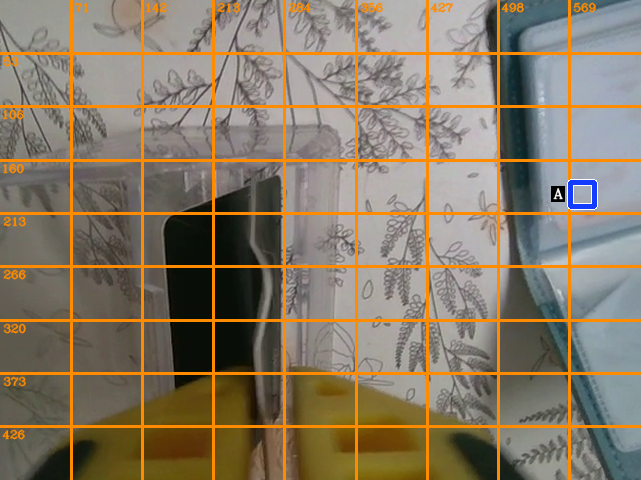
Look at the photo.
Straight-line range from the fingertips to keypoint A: 5 inches.
